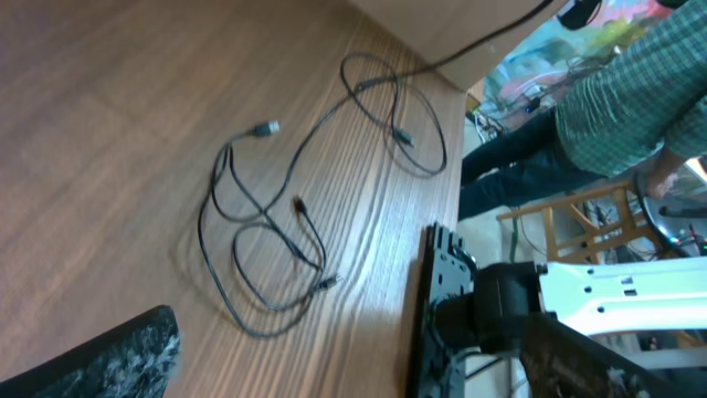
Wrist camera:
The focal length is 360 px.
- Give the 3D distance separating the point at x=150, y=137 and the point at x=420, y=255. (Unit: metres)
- 0.37 m
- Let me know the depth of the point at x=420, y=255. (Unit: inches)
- 20 in
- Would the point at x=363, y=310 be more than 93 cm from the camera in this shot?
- Nope
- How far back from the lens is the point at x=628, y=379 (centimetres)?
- 6 cm
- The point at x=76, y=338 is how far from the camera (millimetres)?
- 280 mm
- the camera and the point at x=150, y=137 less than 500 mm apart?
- Yep
